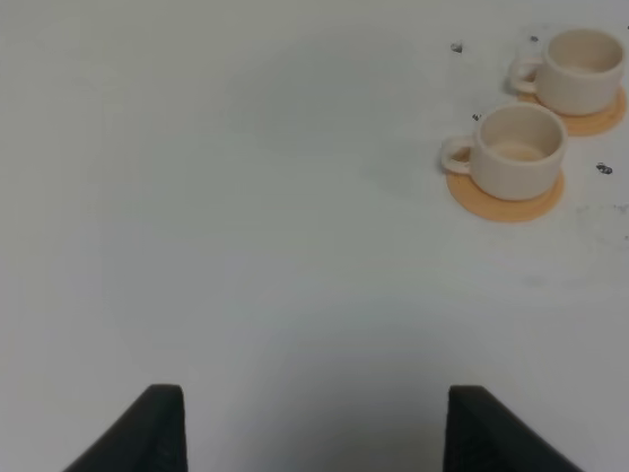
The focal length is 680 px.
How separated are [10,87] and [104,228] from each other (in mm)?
163

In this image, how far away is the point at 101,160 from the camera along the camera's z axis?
0.45 meters

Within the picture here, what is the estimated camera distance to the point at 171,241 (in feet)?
1.35

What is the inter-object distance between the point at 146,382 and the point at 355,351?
0.363 ft

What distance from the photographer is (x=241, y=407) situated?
0.35 meters

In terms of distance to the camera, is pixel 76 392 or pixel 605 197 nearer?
pixel 76 392

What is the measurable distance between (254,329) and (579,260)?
185 mm

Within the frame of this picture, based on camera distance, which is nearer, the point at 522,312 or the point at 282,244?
the point at 522,312

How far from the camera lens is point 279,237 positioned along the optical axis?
1.340 feet

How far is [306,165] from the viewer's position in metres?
0.44

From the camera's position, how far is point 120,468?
0.294ft

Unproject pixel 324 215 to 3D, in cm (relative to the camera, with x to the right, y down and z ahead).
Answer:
(0.6, -1.3, 41.7)

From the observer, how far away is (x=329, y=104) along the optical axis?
472 millimetres

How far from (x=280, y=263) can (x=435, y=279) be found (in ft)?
0.29

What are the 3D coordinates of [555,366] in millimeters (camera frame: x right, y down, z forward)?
(122, 66, 351)

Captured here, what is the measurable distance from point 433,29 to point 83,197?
0.28m

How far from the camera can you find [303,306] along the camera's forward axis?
1.245 feet

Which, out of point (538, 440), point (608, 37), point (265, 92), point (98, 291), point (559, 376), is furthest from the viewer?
point (265, 92)

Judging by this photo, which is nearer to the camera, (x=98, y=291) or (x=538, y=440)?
(x=538, y=440)

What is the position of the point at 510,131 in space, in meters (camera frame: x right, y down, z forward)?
(0.118, -0.063, 0.417)

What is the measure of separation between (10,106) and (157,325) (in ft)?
0.73

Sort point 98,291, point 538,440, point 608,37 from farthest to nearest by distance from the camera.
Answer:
point 608,37
point 98,291
point 538,440

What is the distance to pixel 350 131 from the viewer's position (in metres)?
0.46
